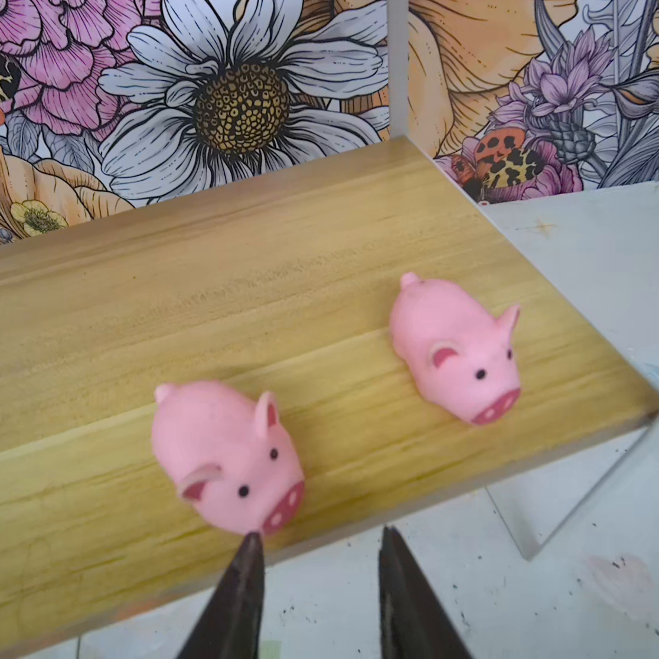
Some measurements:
<question>The small pink plastic pig at (219, 439) less wide than 2 centimetres? (yes/no)</question>
<answer>No</answer>
<question>Give me the depth of the small pink plastic pig at (219, 439). (in centimetres) Round it. Digits only.</question>
<answer>10</answer>
